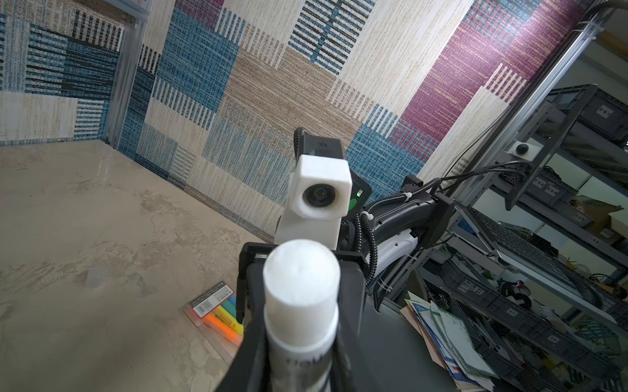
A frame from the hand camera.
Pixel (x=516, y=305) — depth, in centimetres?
186.3cm
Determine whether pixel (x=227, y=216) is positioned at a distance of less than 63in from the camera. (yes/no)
Yes
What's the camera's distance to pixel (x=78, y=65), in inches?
22.6in
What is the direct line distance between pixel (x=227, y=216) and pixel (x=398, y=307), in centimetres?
67.0cm
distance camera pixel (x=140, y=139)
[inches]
29.2in
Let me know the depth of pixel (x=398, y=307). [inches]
30.3in
